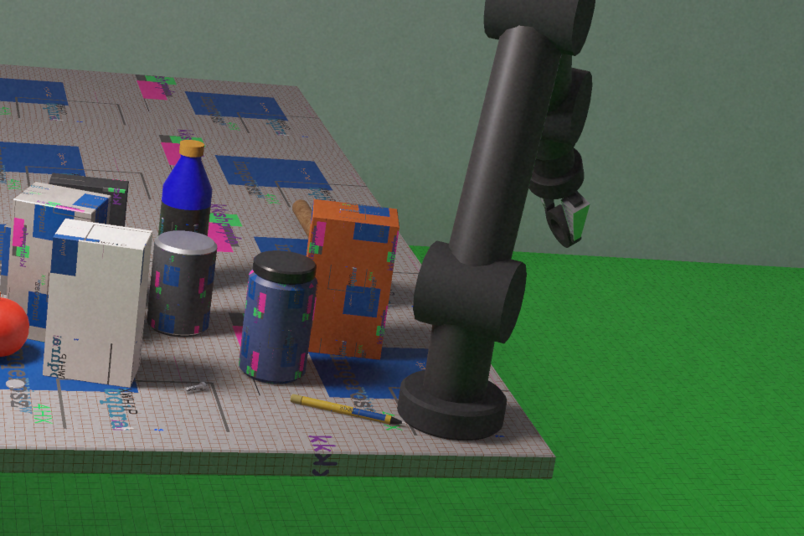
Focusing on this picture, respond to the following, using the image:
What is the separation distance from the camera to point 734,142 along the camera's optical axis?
5229 millimetres

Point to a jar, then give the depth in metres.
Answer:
(278, 316), 1.934 metres

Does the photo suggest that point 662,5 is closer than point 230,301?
No

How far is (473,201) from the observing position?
1865 mm

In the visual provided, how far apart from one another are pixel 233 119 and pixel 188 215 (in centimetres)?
85.3

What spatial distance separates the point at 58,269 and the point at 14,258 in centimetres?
12.1

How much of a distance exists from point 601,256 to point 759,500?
1550 mm

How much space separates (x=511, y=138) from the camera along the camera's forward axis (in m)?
1.855

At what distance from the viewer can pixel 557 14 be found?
1.834 meters

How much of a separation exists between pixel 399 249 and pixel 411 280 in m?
0.125

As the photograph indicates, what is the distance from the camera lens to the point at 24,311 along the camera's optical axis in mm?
1931

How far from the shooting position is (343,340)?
6.776 feet

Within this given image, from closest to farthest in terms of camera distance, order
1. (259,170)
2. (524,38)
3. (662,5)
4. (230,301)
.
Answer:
(524,38), (230,301), (259,170), (662,5)

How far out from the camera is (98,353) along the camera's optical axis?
1892mm

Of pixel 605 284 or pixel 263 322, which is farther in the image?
pixel 605 284

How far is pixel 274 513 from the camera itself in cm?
346.1

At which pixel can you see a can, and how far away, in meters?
[182, 283], 2.029 meters

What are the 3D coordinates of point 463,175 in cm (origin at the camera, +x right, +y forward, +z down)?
(18.0, 507.3, -27.0)

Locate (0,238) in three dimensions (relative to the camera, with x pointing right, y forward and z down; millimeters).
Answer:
(-527, 2283, -39)
